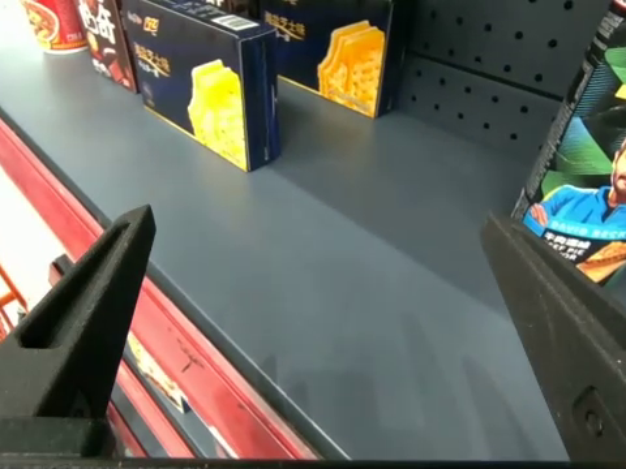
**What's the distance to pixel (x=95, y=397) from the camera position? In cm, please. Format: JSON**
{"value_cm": 8.2}

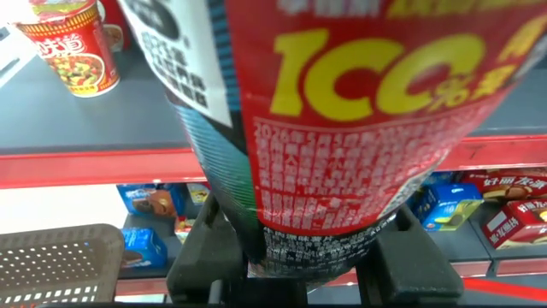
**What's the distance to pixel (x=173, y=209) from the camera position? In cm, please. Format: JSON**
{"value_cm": 62.9}

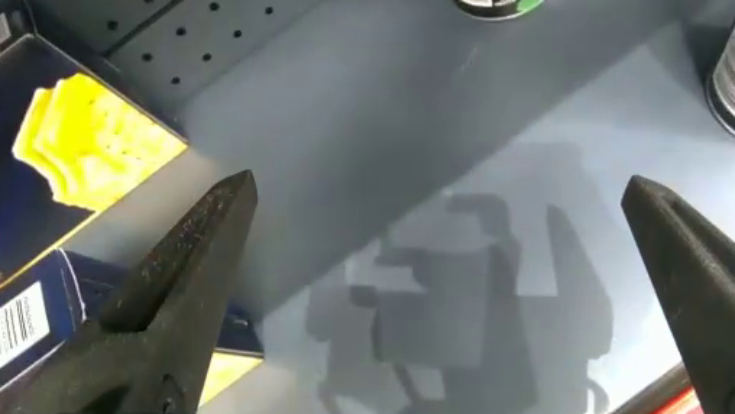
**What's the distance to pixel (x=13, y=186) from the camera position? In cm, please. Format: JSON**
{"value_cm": 24.5}

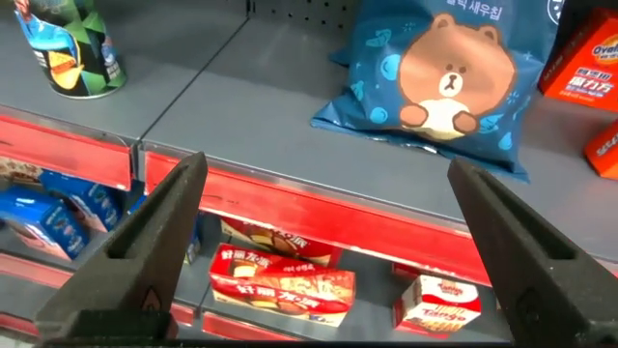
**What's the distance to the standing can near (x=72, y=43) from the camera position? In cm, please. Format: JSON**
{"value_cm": 26.2}

